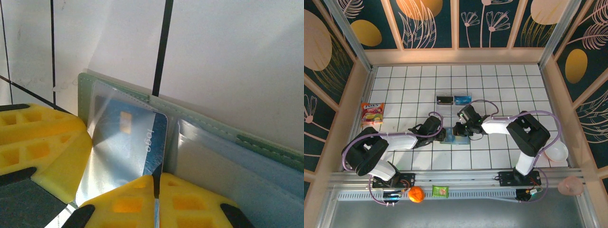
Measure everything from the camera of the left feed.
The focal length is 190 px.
The blue credit card at x=129, y=138 has a depth from the camera of 10.0 centimetres.
Point x=189, y=122 has a depth from the camera of 8.0 centimetres.
Point x=76, y=31 has a depth from the camera of 12.1 centimetres.
Point x=153, y=115 has a depth from the camera of 8.8 centimetres.
Point x=130, y=47 has a depth from the camera of 9.6 centimetres.
Point x=235, y=123 has a depth from the camera of 7.2 centimetres.
Of point x=303, y=153 and point x=178, y=99, the more remote from the camera is point x=178, y=99.
The straight-line distance between point x=235, y=123 and the blue credit card at x=129, y=138 is 5.4 centimetres.
